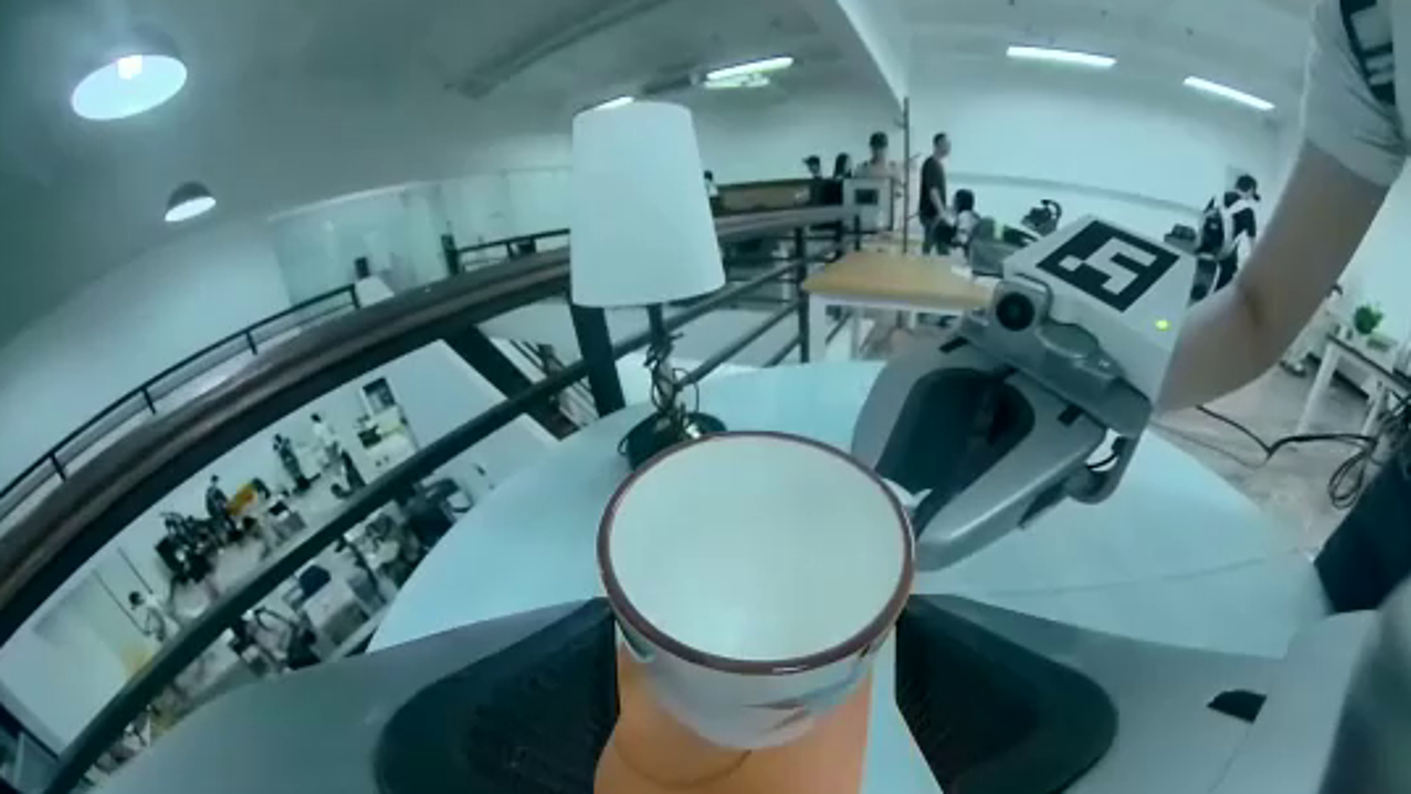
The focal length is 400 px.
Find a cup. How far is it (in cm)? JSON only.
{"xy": [755, 558], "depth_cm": 8.6}
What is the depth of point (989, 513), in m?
0.121
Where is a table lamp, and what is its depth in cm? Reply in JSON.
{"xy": [645, 240], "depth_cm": 32.5}
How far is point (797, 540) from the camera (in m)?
0.090
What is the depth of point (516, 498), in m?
0.424
